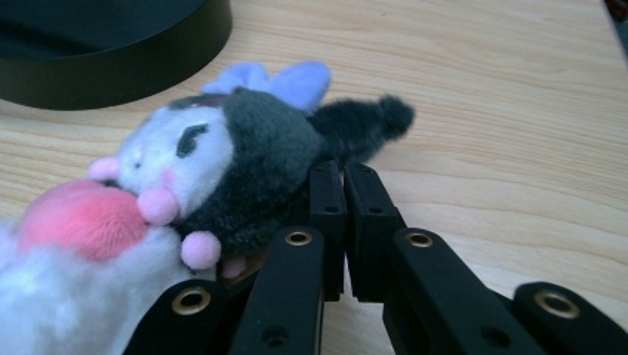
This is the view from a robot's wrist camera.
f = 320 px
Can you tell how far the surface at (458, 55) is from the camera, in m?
0.200 m
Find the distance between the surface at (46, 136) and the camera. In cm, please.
15.3 cm
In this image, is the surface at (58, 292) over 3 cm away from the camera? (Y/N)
Y
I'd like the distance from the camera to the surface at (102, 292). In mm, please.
71 mm
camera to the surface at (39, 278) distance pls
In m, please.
0.063 m
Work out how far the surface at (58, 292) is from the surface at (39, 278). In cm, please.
0.4 cm
